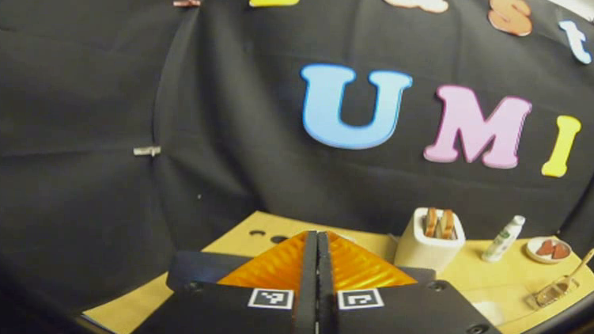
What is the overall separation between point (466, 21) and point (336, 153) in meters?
0.680

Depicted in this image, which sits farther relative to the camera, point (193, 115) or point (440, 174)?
point (193, 115)

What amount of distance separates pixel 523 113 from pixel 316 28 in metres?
0.775

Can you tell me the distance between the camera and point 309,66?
722 millimetres

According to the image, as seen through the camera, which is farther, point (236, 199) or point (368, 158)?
point (236, 199)

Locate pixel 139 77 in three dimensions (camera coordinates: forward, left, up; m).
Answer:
(0.741, 0.590, 0.345)

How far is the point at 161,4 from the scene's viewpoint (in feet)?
2.175

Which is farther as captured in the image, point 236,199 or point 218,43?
point 236,199

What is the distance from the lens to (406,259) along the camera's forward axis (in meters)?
0.544

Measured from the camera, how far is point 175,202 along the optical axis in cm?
99.1

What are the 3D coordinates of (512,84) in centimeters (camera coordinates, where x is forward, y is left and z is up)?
(57.2, -72.7, 28.7)

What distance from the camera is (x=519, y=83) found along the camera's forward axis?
0.563 metres

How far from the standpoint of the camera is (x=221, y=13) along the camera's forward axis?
0.727 meters

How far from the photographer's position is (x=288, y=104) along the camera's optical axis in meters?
0.774

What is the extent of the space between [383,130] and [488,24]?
58.2cm

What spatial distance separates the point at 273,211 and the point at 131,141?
615 millimetres

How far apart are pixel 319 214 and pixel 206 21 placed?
895 mm

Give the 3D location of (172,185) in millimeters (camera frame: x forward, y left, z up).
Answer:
(969, 524, -103)

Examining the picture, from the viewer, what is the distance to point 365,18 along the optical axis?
2.090 feet

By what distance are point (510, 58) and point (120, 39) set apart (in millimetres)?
1357

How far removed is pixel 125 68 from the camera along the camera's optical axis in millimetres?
676
